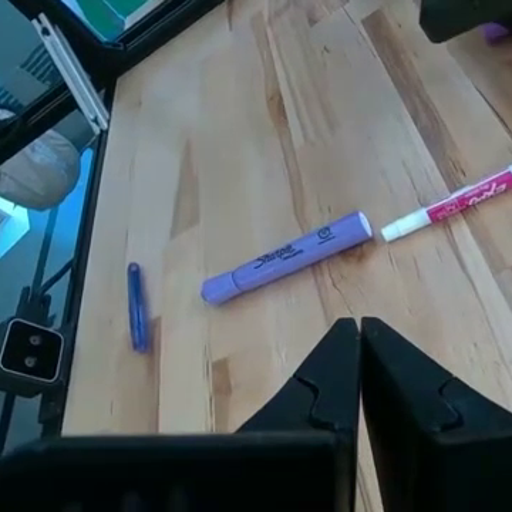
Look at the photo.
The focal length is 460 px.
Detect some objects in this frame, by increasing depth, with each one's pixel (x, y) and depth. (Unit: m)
1. purple marker: [352, 229], 0.273 m
2. blue pen: [138, 310], 0.349 m

